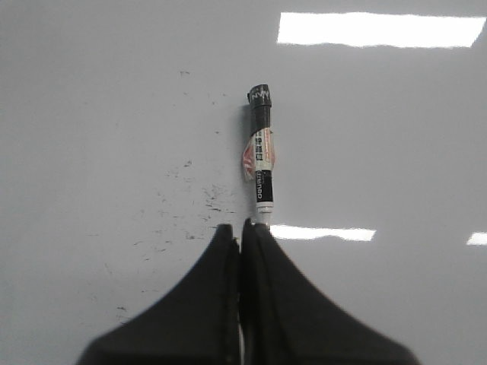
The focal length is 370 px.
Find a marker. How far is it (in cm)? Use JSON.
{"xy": [259, 151], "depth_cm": 32.8}
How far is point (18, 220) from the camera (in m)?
0.329
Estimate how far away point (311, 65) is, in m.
0.373
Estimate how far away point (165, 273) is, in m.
0.326
